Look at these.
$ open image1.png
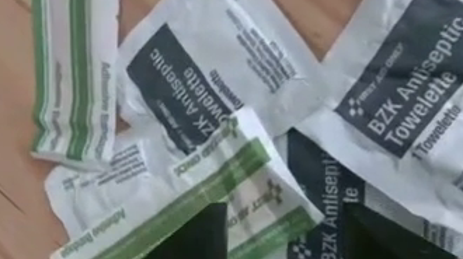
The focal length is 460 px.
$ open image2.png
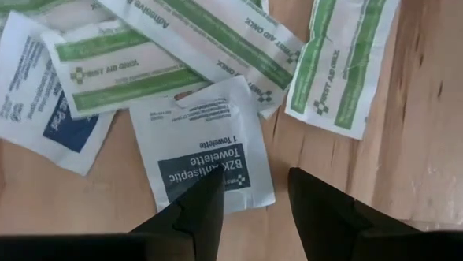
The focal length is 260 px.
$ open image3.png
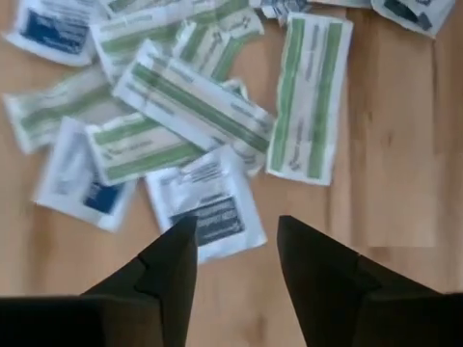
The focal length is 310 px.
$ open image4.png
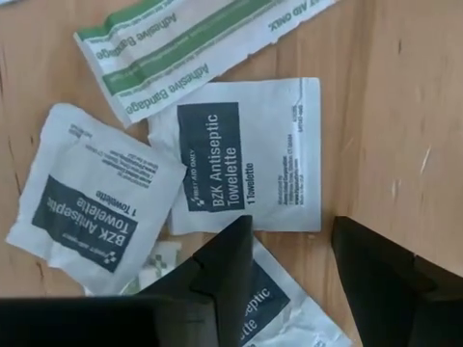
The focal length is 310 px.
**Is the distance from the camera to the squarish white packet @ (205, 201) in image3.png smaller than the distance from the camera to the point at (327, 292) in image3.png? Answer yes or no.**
no

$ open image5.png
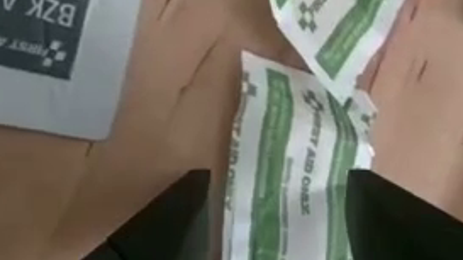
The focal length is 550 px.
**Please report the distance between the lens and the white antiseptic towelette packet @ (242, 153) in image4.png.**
Depth: 104 mm.

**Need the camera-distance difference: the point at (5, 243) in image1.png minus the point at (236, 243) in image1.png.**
The point at (5, 243) in image1.png sits 36 mm further back.

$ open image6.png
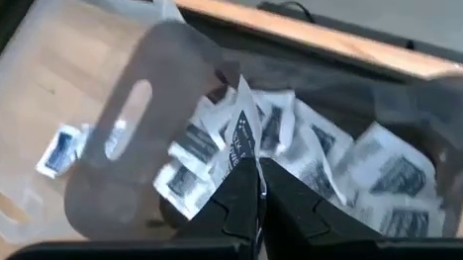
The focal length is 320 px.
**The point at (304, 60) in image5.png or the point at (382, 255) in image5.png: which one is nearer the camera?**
That would be the point at (382, 255) in image5.png.

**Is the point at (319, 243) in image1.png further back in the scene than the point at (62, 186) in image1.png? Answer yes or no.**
no

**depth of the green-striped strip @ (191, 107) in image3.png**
Somewhere near 169 mm.

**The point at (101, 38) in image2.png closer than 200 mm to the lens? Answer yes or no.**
yes

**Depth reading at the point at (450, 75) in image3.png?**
It's 172 mm away.

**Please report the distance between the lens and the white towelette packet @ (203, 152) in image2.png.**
90 mm or so.

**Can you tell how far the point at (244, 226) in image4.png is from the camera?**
I'd estimate 95 mm.

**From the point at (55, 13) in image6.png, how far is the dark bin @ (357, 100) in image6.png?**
Just about 382 mm.

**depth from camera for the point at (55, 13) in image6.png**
About 392 mm from the camera.

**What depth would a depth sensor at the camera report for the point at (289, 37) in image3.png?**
About 171 mm from the camera.

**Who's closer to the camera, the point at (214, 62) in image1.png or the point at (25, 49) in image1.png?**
That would be the point at (214, 62) in image1.png.

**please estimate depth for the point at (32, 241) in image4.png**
About 115 mm from the camera.

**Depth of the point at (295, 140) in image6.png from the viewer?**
About 203 mm.

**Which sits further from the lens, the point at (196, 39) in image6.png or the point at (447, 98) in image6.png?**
The point at (196, 39) in image6.png is deeper.

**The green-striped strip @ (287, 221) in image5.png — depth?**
118 mm or so.

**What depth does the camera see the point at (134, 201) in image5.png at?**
102 mm from the camera.

